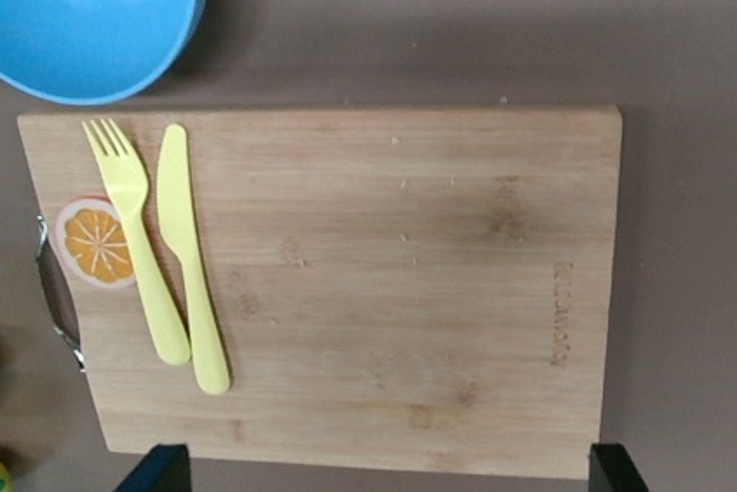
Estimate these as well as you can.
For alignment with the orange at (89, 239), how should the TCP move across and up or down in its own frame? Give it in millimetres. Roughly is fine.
191 millimeters to the left, 21 millimeters up.

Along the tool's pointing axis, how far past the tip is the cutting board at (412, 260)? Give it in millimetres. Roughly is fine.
~216 millimeters.

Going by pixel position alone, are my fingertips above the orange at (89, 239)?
No.

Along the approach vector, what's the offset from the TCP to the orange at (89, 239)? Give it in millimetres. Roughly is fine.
~230 millimeters.

